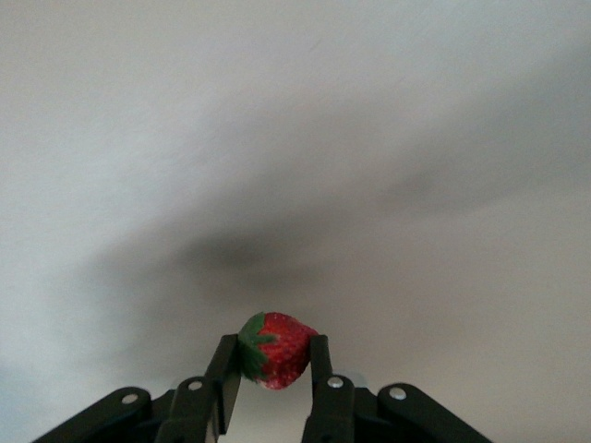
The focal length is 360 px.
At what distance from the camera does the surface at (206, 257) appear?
about 308 millimetres

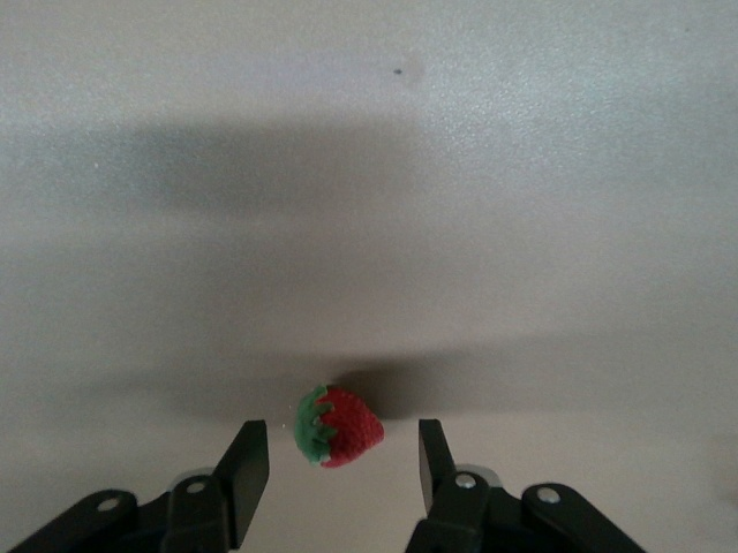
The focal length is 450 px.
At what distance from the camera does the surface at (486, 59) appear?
about 148 millimetres

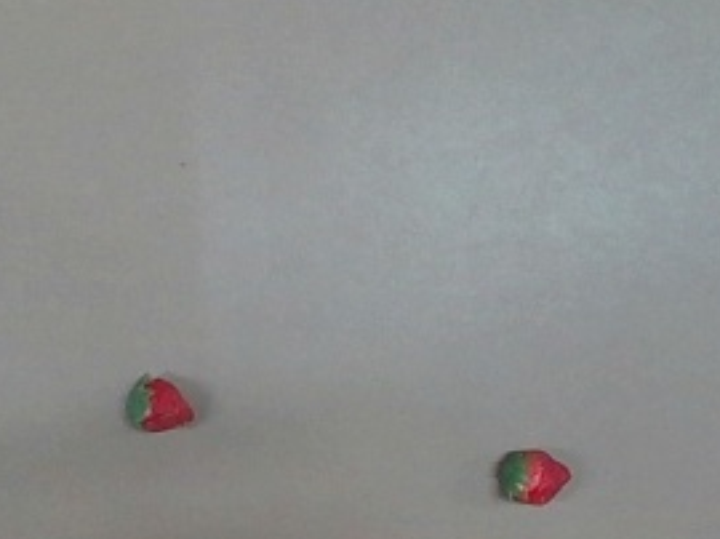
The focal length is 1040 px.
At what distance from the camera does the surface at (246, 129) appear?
about 596 millimetres

